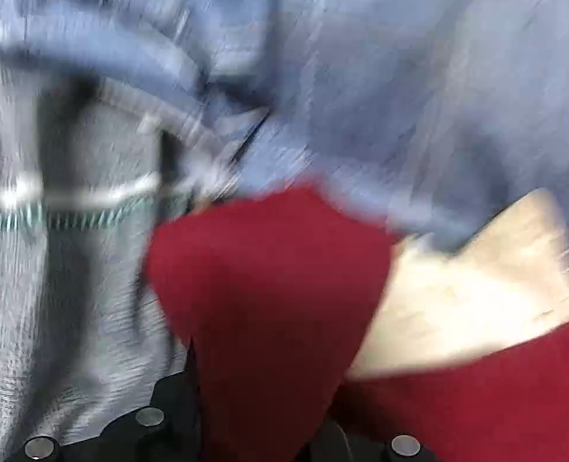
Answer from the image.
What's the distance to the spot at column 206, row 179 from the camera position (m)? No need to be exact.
0.19
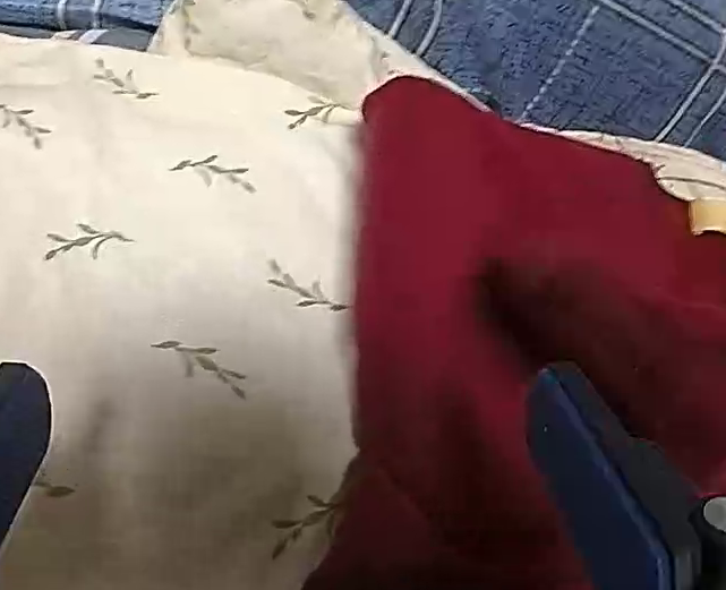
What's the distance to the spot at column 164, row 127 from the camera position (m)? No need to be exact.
0.22
